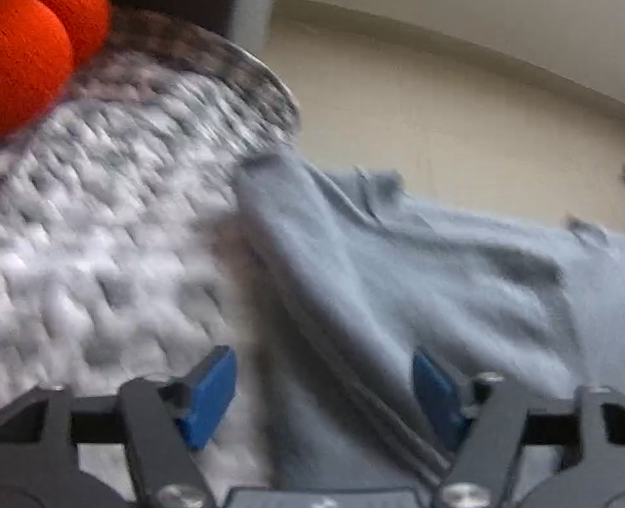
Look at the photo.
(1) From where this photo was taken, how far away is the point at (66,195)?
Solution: 24.7 centimeters.
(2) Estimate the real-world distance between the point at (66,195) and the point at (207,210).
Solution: 8.3 centimeters.
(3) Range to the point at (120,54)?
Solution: 38.8 centimeters.
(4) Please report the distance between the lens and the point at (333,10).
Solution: 180.4 centimeters.
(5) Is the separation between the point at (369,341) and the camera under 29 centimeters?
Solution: Yes.
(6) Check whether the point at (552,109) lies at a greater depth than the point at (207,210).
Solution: Yes.
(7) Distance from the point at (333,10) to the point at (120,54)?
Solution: 165.3 centimeters.
